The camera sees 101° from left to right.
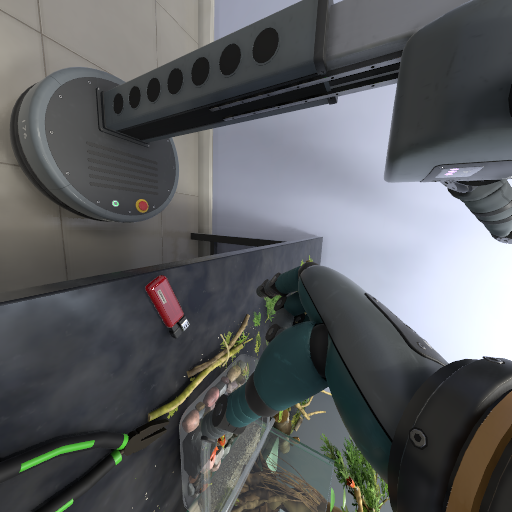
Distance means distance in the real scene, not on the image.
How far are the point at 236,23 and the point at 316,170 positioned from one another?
2.817 feet

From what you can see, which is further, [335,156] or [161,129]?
[335,156]

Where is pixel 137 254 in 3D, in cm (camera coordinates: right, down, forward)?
(-55.8, -0.7, 99.2)

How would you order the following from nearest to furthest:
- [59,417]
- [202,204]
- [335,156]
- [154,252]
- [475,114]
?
[59,417] < [475,114] < [335,156] < [154,252] < [202,204]

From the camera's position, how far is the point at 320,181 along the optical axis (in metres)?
0.94

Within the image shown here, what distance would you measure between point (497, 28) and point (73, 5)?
115.0 cm

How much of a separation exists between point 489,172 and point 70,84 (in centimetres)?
90.7

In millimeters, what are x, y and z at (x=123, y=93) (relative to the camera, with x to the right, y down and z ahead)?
(-351, -430, 558)

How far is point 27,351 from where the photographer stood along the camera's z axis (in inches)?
5.69

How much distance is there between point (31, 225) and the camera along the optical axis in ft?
2.21

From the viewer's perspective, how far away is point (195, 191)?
1.26 metres

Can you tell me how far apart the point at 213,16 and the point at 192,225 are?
3.566 feet

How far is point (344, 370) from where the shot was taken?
7.3 cm

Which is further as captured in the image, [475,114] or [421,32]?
[421,32]

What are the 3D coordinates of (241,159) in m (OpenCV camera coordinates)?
(-0.077, -0.515, 1.125)

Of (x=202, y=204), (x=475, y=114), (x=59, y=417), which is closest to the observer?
(x=59, y=417)

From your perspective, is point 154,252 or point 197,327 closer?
point 197,327

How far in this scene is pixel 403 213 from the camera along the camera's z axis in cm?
81.2

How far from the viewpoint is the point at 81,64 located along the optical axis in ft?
2.41

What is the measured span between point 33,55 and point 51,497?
1.05 meters

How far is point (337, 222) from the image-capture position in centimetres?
93.1

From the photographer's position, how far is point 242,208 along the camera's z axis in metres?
1.16

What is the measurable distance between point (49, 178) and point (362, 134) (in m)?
1.05
